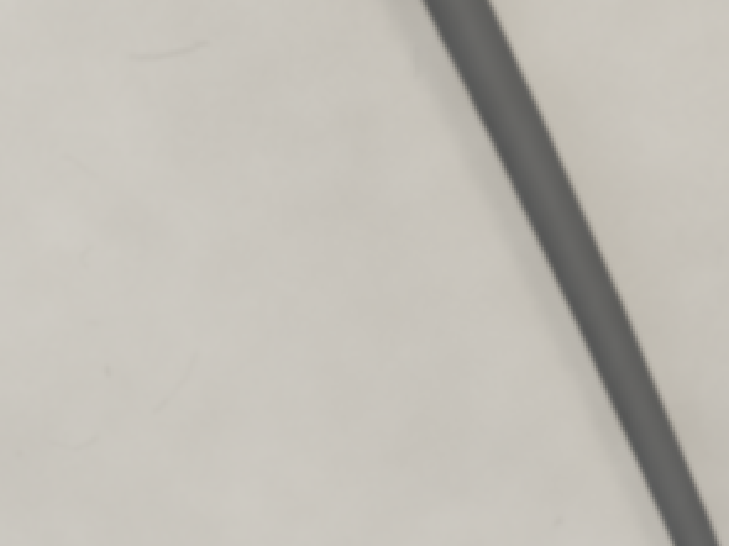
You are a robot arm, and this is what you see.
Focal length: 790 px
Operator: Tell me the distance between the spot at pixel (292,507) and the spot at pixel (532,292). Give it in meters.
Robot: 0.052 metres
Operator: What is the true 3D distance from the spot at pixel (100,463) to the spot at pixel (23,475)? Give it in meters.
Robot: 0.013 metres
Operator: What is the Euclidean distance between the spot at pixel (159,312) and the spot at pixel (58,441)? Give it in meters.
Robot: 0.029 metres
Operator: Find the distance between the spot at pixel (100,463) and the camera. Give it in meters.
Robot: 0.123 metres
